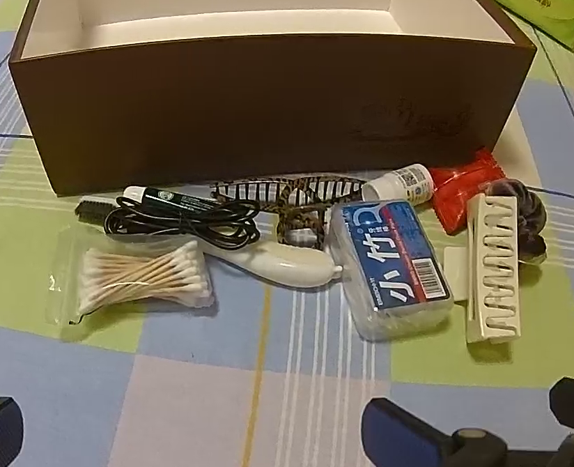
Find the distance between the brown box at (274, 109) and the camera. 31.0 centimeters
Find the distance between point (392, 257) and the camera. 29.1 centimeters
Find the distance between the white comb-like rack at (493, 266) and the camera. 27.6 centimeters
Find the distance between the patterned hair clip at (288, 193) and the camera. 31.8 centimeters
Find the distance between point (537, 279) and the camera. 33.4 centimeters
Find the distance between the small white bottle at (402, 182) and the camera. 32.7 centimeters
